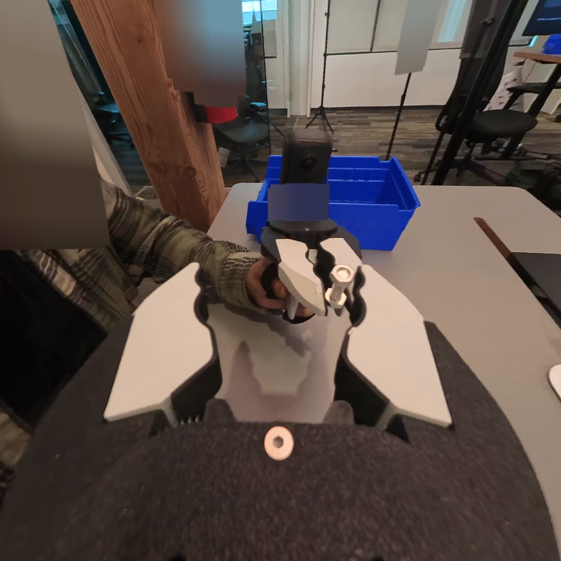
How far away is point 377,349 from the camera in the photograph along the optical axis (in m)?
0.075

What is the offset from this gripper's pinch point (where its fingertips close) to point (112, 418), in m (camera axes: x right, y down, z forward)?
(-0.040, 0.042, -0.087)

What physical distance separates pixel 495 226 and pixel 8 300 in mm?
772

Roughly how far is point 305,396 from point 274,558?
265 mm

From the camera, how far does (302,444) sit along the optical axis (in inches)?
1.93

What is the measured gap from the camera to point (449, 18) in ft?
11.178

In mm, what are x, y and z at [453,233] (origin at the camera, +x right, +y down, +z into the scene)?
(357, -96, 485)

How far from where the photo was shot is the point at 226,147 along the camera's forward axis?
2.236 metres

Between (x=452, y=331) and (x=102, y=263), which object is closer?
(x=102, y=263)

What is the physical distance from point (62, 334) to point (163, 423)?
0.305 metres

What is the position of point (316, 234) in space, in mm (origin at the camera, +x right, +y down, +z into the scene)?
(36, -46, 234)

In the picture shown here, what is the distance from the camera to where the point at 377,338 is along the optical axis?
0.079 metres

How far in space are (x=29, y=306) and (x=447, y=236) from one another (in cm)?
65.2

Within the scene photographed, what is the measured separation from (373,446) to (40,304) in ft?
1.101

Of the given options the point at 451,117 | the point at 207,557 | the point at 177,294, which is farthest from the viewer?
the point at 451,117

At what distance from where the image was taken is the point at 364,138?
3.235 meters

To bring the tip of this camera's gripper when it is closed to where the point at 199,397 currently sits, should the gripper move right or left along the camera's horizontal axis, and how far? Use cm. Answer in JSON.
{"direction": "left", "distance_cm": 2.4}

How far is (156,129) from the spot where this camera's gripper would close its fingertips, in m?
0.702

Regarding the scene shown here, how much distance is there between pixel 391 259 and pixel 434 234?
13.1cm

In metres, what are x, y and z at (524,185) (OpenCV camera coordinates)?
(2.027, -0.791, 1.952)

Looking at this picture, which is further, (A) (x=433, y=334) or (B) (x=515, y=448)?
(A) (x=433, y=334)

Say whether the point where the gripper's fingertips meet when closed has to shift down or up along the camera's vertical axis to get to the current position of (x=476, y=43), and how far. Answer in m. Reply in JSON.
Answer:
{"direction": "up", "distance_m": 1.326}

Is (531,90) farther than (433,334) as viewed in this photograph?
Yes

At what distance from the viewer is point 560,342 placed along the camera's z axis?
0.315 metres

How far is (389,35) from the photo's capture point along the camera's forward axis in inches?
141.64

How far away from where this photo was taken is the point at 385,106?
4.198 metres

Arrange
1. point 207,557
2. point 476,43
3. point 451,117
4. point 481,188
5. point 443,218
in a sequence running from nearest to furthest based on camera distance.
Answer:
point 207,557 → point 443,218 → point 481,188 → point 476,43 → point 451,117
